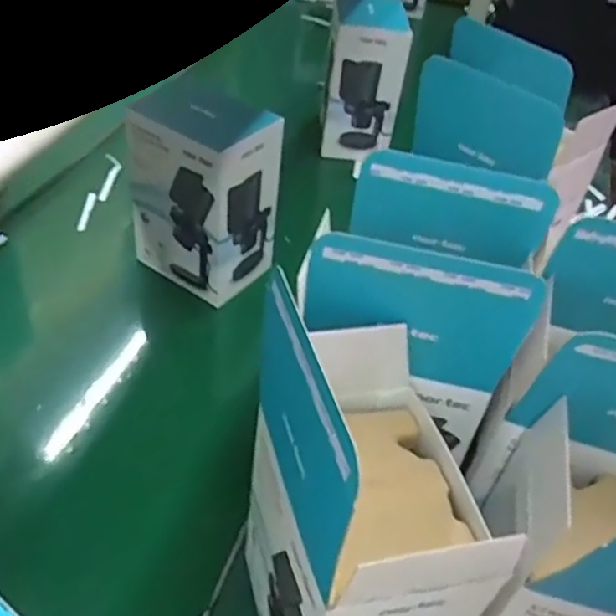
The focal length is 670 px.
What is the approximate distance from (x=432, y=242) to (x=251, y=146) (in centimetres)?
29.4

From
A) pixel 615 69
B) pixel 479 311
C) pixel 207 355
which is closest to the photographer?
pixel 479 311

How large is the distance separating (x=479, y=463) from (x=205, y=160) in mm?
426

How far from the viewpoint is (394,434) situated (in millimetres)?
483

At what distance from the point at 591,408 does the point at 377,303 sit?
0.505ft

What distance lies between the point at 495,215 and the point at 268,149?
34.8cm

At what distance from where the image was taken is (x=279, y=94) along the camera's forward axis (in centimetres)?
190.5

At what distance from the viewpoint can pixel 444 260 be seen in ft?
1.291

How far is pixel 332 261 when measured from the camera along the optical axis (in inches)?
16.15

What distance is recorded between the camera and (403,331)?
446mm

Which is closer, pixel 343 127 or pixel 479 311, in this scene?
pixel 479 311

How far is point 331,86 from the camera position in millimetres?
1061

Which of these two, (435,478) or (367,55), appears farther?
(367,55)

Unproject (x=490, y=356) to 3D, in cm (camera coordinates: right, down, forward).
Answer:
(12.8, 3.4, 46.6)

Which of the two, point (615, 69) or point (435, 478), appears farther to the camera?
point (615, 69)

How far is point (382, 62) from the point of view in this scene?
1.040 metres

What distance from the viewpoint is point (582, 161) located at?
742 mm

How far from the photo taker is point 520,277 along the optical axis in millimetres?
387

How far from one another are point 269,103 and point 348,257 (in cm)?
165.1

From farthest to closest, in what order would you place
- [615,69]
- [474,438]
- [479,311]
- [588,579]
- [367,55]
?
[615,69] → [367,55] → [474,438] → [479,311] → [588,579]

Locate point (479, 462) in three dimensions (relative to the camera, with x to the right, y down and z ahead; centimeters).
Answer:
(13.7, 12.4, 53.5)

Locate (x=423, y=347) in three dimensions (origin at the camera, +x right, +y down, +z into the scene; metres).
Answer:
(0.081, 0.028, 0.466)

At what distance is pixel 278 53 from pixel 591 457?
1602 millimetres
